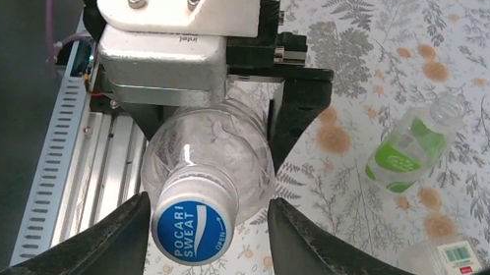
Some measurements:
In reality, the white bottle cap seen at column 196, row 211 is 2.7 cm wide.
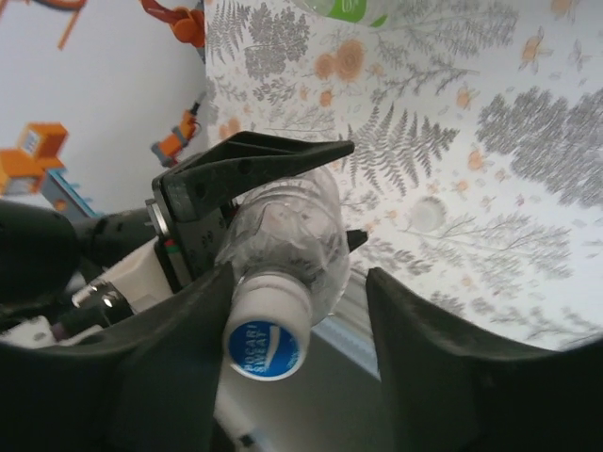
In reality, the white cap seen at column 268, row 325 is 2.7 cm wide.
